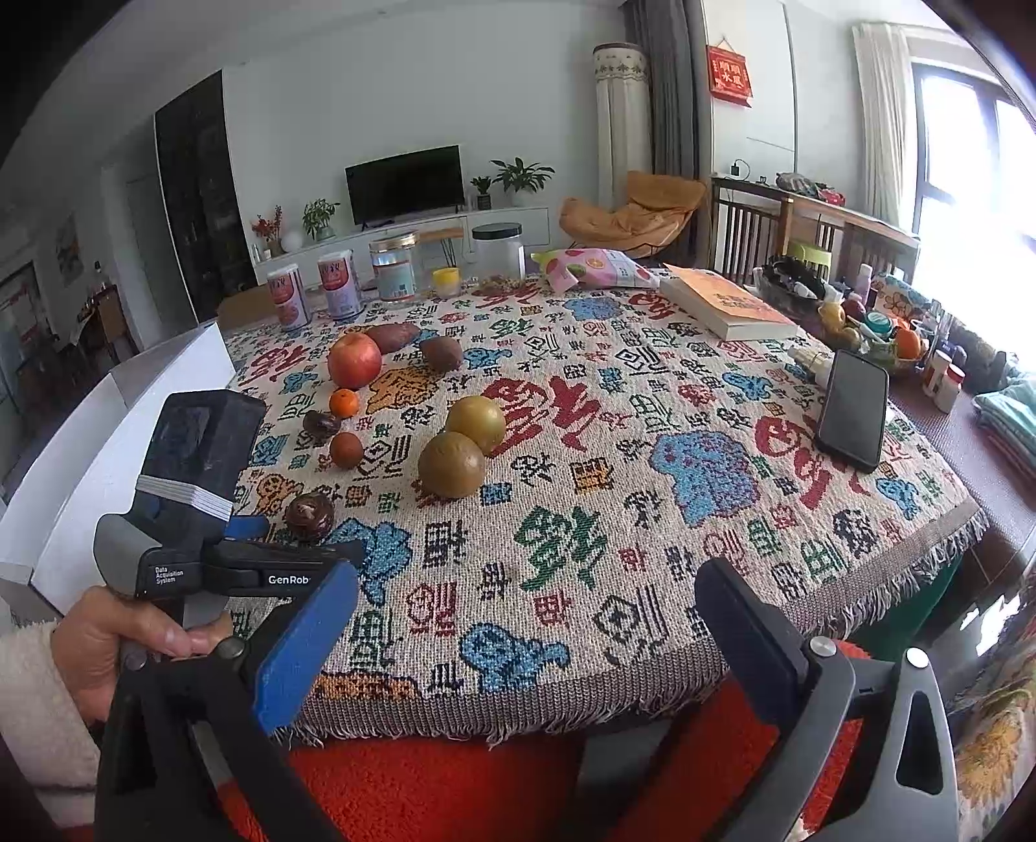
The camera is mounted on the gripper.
Would tapping the book from the left move it closer to the middle of the image?
No
A scanner reads this picture one horizontal line at a time, beginning with the bottom line. Which of the brown round fruit at (451, 466) or the book does it reach first?
The brown round fruit
Of the yellow-green round fruit at (476, 416) and the book, is the book the one that isn't nearer the camera?
Yes
Which edge should a side-to-side scan start from, right or left, if the brown round fruit at (451, 466) is meant to come after the book?
Right
A list sorted from nearest to farthest from the camera puts the yellow-green round fruit at (476, 416) before the book. Is that order correct or wrong?
Correct
